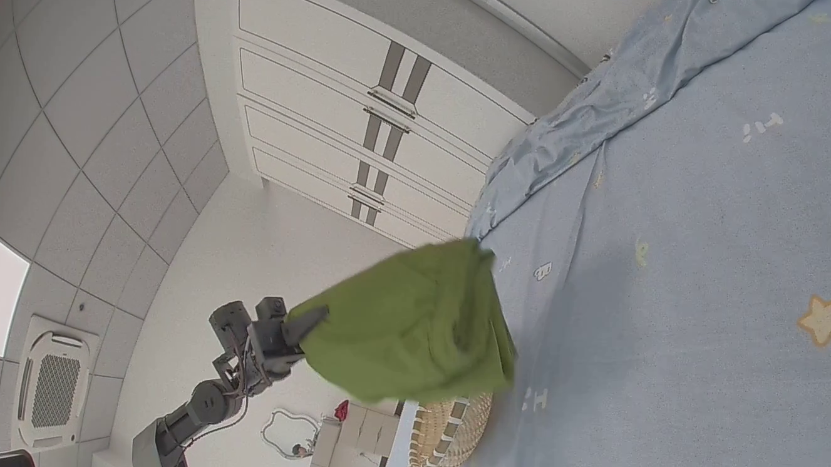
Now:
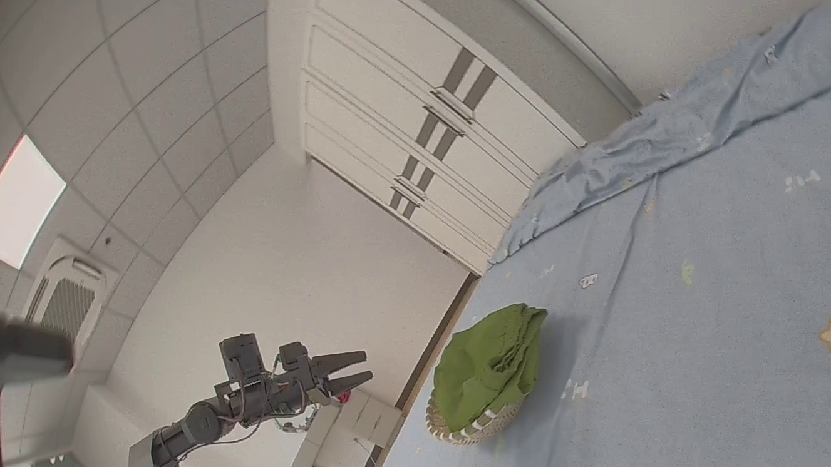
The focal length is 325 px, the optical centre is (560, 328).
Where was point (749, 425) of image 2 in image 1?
[721, 442]
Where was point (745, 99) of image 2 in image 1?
[689, 44]
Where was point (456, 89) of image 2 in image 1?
[393, 86]
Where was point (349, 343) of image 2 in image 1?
hidden
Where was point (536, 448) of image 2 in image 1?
[506, 466]
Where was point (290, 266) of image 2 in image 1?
[265, 293]
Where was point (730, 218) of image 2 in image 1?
[684, 182]
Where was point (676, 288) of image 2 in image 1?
[631, 272]
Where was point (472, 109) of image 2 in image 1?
[413, 103]
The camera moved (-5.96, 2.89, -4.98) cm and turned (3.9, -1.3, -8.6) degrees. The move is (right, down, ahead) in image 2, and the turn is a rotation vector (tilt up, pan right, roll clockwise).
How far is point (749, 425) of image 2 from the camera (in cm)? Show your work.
Match in image 1: (721, 442)
Lens distortion: too large to triangulate
Estimated depth ≈ 25.9 cm
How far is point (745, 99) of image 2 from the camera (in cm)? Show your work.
Match in image 1: (689, 44)
Lens distortion: too large to triangulate
Estimated depth ≈ 47.4 cm
